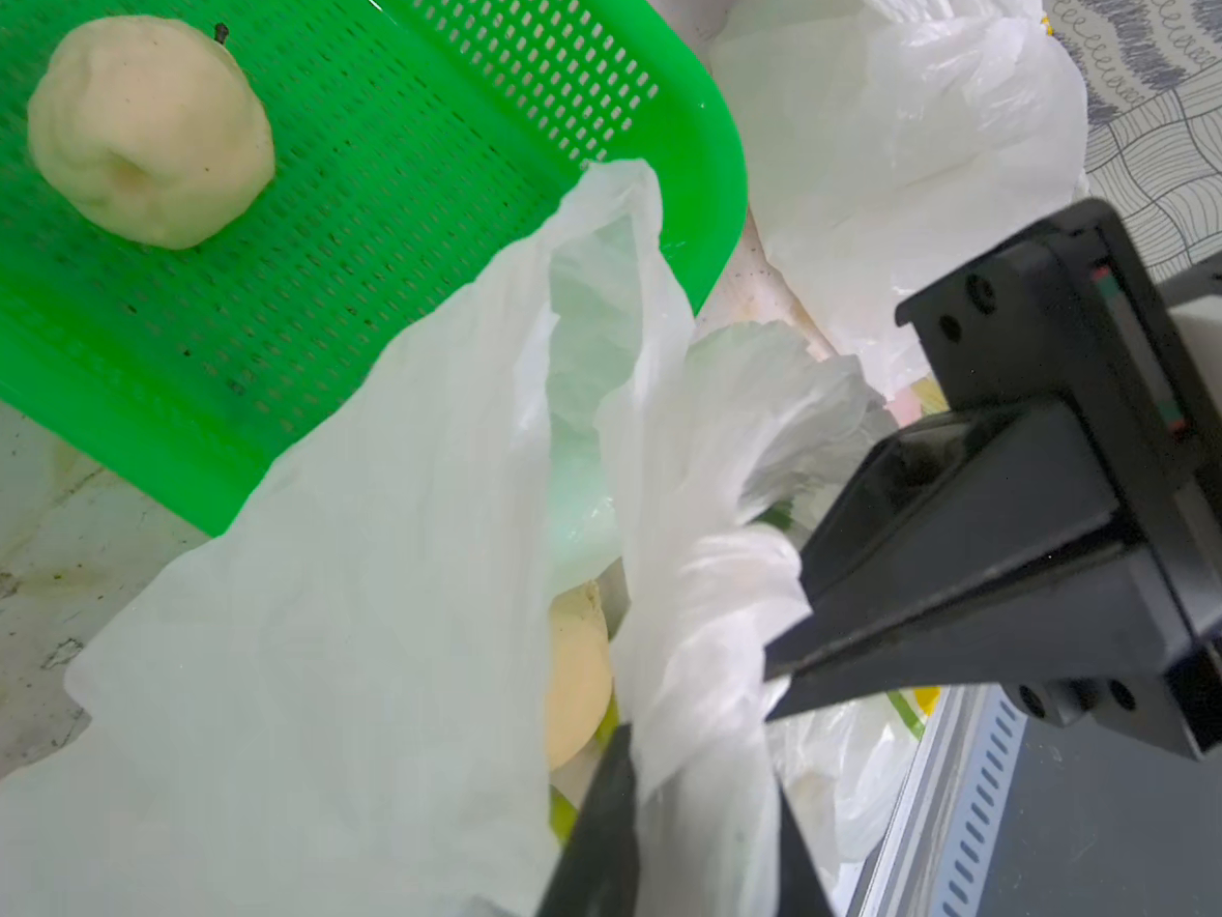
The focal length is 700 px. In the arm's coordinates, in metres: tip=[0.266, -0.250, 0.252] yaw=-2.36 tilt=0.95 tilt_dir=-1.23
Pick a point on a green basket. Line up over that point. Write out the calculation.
Green basket: at (455, 56)
Where the gripper would land: (393, 688)
Error right in the image ~ -0.011 m (measured parallel to the ground, though from here the point appears right of the landing spot)
Error up in the image ~ 0.280 m
Image right, in the arm's axes = (cos(yaw), sin(yaw)) = (cos(-2.36), sin(-2.36)) = (-0.710, -0.704)
Image up, in the arm's axes = (-sin(yaw), cos(yaw)) = (0.704, -0.710)
Move = error right * image right + error up * image up = -0.011 * (-0.710, -0.704) + 0.280 * (0.704, -0.710) = (0.205, -0.191) m
Target = tip + move = (0.266, -0.250) + (0.205, -0.191) = (0.471, -0.441) m
Length of the move = sqrt(0.205**2 + (-0.191)**2) = 0.280 m
Lined up before moving (within 0.02 m)? 0.280 >= 0.02, so no
